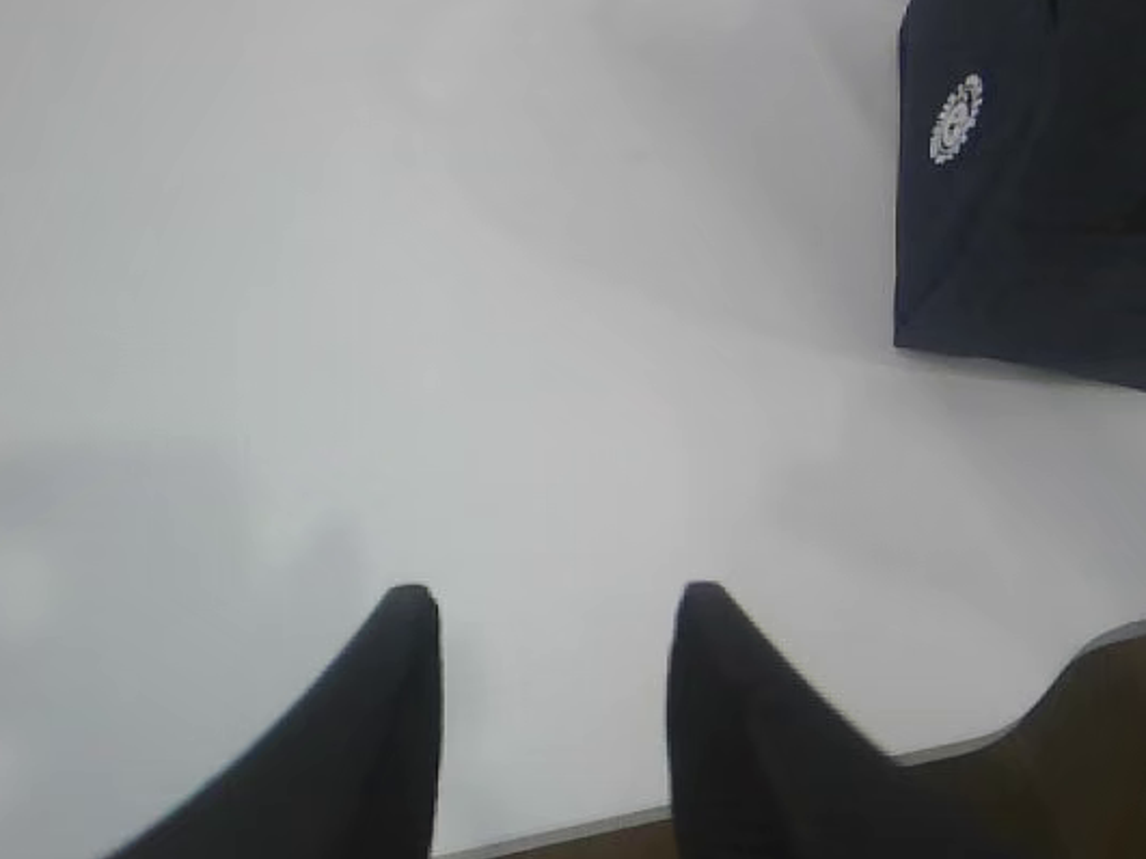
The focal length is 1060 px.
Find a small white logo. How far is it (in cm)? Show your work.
Position in the image: (957, 117)
Edge pixels: (935, 162), (979, 76)
Apparent span = √((979 - 935)² + (162 - 76)²) = 97 px
True span ≈ 3.7 cm
Depth = focal length · true span / apparent span = 1060 · 3.7 / 97 = 40.4 cm
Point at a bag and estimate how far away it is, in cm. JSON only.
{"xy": [1062, 26], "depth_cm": 30.8}
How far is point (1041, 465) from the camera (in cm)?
38.8
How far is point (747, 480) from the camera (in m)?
0.393
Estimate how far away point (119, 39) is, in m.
0.606
